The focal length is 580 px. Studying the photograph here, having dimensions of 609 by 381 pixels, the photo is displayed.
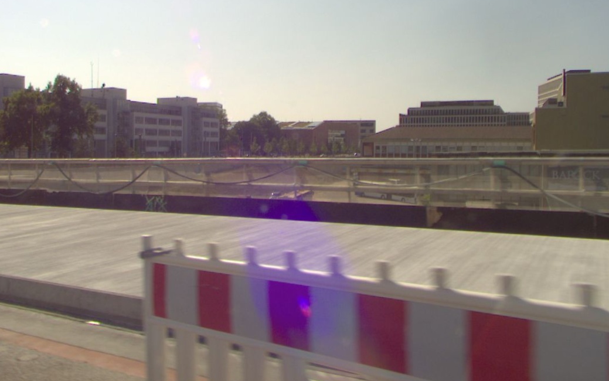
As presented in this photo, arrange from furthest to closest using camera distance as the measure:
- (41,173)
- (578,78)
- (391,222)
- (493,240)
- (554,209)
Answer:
(578,78)
(41,173)
(391,222)
(554,209)
(493,240)

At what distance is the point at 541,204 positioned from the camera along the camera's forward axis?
9.47 m

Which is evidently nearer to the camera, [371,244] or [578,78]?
[371,244]

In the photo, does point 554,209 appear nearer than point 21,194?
Yes

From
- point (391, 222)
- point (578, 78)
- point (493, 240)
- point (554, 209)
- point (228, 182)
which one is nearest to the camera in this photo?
point (493, 240)

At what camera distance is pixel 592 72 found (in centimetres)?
8194

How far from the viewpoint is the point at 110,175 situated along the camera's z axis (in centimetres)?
1360

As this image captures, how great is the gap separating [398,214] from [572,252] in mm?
3267

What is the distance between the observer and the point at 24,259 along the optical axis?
7214 millimetres

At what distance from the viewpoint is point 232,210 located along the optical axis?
12.0m

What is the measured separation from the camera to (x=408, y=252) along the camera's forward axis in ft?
25.3

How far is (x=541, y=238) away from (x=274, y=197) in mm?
4930

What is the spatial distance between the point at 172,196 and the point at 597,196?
8.21 meters

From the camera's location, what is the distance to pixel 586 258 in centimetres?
734

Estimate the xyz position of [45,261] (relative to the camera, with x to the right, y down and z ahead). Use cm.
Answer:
(-329, 88, 708)

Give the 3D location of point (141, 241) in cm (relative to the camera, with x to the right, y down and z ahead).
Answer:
(-249, 74, 859)

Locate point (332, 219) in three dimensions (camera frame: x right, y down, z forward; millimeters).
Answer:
(485, 516, 11029)

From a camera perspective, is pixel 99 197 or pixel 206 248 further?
pixel 99 197

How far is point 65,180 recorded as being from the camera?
14401 millimetres

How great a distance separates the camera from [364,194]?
10733mm

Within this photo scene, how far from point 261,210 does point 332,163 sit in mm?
1793

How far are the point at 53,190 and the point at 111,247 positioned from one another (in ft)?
24.9

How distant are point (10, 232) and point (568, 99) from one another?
85461 mm
